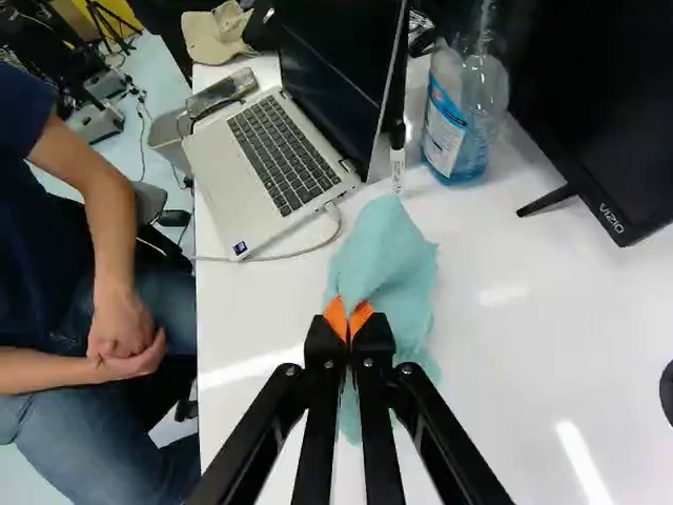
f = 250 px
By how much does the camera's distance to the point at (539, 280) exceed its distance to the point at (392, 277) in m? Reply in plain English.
Looks like 0.090 m.
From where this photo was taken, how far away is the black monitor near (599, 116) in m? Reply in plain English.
Roughly 0.222 m from the viewpoint.
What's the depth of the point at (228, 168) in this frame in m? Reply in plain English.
Depth: 0.422 m.
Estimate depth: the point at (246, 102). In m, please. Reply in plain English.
It's roughly 0.486 m from the lens.
